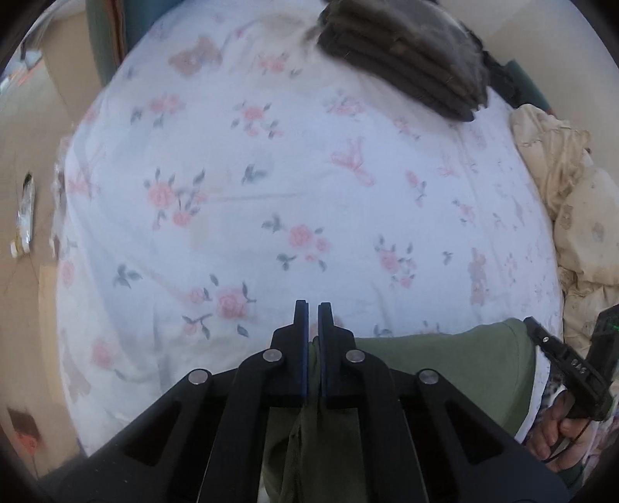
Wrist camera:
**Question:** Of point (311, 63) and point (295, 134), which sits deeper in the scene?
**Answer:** Point (311, 63).

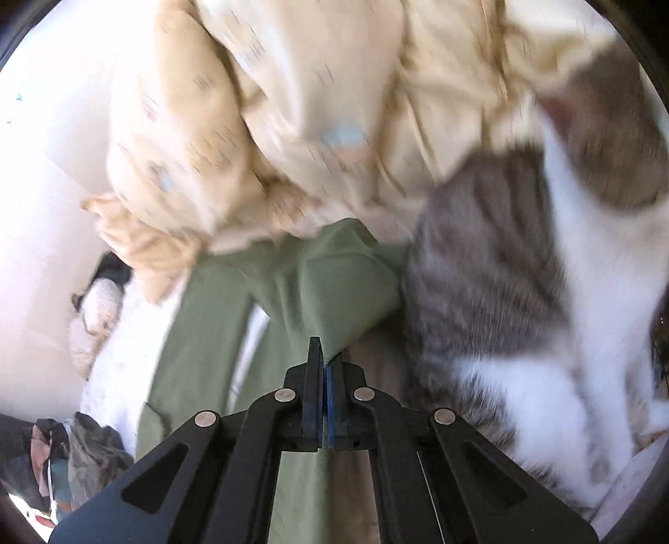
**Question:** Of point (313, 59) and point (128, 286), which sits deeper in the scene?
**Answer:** Point (128, 286).

